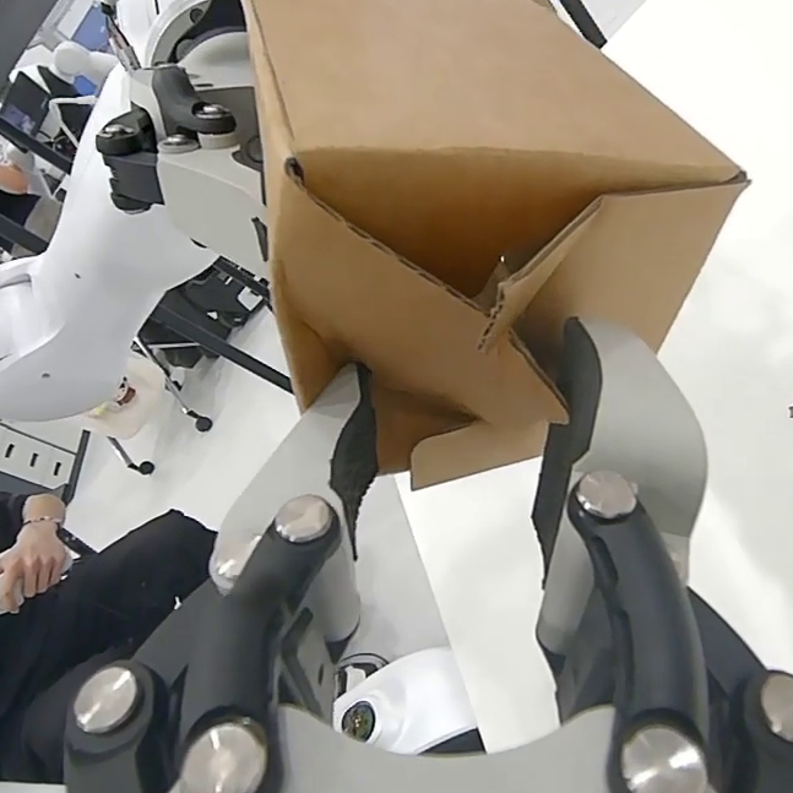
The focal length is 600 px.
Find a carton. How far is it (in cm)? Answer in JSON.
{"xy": [468, 179], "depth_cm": 10.1}
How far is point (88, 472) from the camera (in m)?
2.509
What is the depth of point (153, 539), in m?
0.969
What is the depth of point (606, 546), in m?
0.076
